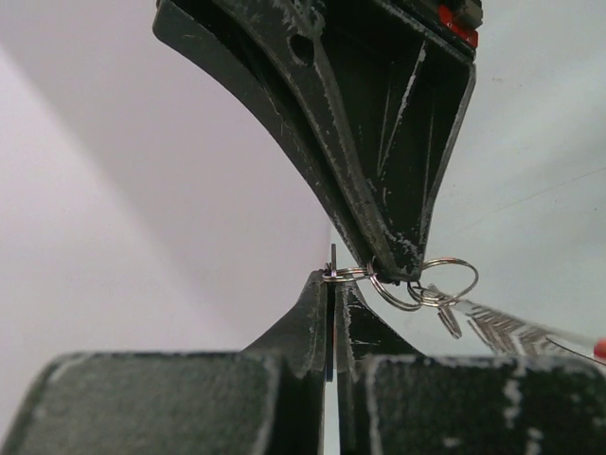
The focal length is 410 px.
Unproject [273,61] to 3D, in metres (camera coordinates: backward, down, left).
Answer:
(-0.129, -0.052, 0.009)

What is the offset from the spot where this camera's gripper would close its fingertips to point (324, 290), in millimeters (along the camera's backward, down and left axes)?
(28, -1, 5)

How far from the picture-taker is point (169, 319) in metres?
0.686

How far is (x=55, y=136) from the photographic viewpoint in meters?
0.687

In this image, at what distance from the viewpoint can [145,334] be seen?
669 mm

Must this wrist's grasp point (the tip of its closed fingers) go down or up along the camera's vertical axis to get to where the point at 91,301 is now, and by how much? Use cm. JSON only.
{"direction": "down", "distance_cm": 9.5}

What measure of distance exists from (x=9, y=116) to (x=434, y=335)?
70.9 cm

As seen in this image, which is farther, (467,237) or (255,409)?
(467,237)

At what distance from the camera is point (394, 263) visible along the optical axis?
0.133m

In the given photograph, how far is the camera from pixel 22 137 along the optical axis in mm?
669

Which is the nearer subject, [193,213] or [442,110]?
[442,110]

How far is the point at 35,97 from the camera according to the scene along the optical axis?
27.15 inches

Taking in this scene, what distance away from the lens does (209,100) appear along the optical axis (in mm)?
802

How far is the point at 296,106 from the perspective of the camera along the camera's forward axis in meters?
0.136

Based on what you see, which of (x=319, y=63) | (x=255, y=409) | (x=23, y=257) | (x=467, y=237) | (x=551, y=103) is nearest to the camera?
(x=255, y=409)

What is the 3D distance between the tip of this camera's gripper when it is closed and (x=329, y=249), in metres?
0.680

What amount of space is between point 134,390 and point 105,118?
0.783 metres

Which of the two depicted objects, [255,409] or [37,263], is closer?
[255,409]

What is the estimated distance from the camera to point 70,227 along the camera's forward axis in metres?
0.665

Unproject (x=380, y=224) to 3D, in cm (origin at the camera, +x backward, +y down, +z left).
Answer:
(-13.1, -0.1, -2.5)

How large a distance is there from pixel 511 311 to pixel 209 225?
20.74 inches

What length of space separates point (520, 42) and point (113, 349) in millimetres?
709

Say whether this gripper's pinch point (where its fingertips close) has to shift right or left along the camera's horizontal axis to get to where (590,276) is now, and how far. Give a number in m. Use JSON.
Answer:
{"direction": "right", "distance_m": 0.230}

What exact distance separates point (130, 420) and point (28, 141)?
77.4cm

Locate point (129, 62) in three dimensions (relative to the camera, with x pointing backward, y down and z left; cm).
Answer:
(-75.9, -29.7, 31.0)

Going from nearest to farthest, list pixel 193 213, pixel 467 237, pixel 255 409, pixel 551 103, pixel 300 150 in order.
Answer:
pixel 255 409, pixel 300 150, pixel 551 103, pixel 467 237, pixel 193 213

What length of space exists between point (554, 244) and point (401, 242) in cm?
30.1
